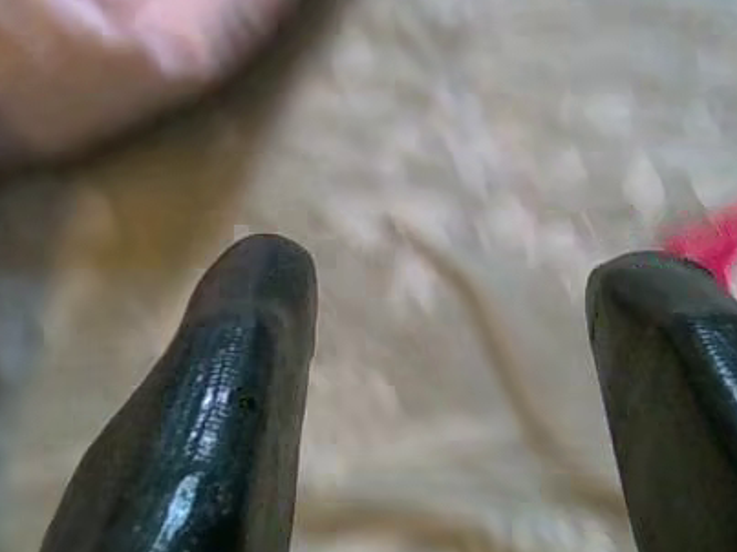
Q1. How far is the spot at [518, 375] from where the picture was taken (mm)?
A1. About 315mm.

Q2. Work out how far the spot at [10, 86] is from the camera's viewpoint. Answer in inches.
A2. It's 12.5in away.

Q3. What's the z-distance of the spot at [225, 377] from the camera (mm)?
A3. I'd say 66mm.

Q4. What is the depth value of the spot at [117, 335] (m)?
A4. I'd estimate 0.336m.

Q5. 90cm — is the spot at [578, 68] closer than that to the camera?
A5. yep

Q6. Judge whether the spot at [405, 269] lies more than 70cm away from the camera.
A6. nope

